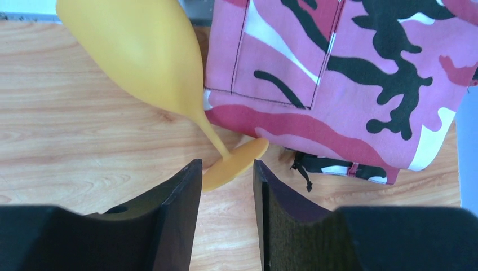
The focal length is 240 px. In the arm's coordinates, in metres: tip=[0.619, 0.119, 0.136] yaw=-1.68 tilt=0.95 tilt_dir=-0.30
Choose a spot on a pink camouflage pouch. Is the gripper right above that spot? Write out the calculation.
Pink camouflage pouch: pixel (339, 75)
Where the gripper would land: (205, 158)
Offset right in the picture ~ 0.103 m
Offset up in the picture ~ 0.072 m
Picture right, in the arm's axes = (cos(yaw), sin(yaw)) = (cos(-1.68), sin(-1.68)) = (-0.109, -0.994)
Picture up, in the arm's axes = (-sin(yaw), cos(yaw)) = (0.994, -0.109)
Move = offset right * picture right + offset up * picture up = 0.103 * (-0.109, -0.994) + 0.072 * (0.994, -0.109) = (0.060, -0.110) m
Goal = tip + move = (0.619, 0.119) + (0.060, -0.110) = (0.679, 0.009) m
Length of the move = sqrt(0.060**2 + (-0.110)**2) = 0.125 m
Lined up (within 0.02 m)? 0.125 >= 0.02, so no
